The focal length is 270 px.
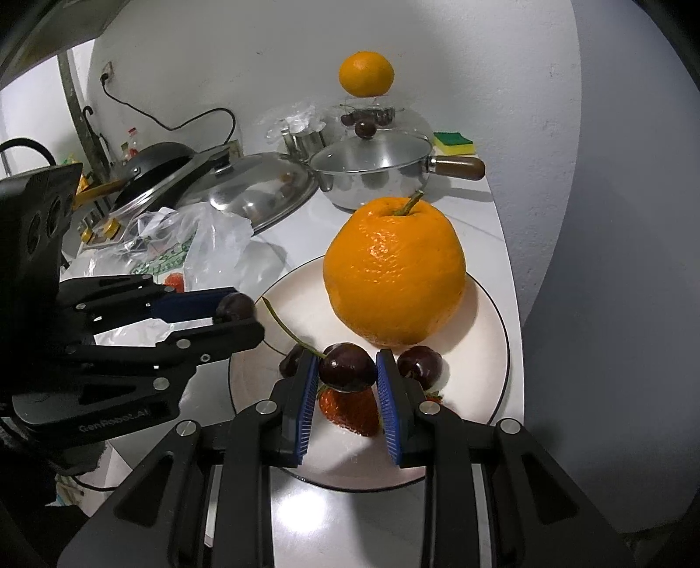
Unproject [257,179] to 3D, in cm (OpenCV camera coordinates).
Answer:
(-14.0, -16.8, 38.4)

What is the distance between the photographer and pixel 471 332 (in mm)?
174

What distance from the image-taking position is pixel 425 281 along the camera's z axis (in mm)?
131

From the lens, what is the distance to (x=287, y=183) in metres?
0.40

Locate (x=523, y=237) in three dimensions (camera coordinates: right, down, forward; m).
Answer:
(0.471, -0.129, 0.602)

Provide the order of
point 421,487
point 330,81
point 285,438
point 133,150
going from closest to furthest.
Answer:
point 285,438 < point 421,487 < point 330,81 < point 133,150

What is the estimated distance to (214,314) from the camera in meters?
0.16

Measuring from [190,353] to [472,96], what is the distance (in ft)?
2.04

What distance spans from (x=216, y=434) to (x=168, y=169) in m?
0.72

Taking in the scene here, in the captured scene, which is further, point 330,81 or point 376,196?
point 330,81

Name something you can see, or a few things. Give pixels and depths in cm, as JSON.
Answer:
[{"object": "plate", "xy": [490, 332], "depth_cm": 15.7}, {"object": "strawberry", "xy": [350, 411], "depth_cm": 13.4}, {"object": "orange", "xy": [394, 271], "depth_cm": 13.2}]

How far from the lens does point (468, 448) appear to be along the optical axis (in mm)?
61

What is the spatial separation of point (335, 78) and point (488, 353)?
0.61 m

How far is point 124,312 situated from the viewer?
0.400ft

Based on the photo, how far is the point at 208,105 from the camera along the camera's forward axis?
577 mm

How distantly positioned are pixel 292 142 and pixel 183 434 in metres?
0.56

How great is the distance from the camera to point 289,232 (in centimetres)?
34.2

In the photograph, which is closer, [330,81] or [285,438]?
[285,438]
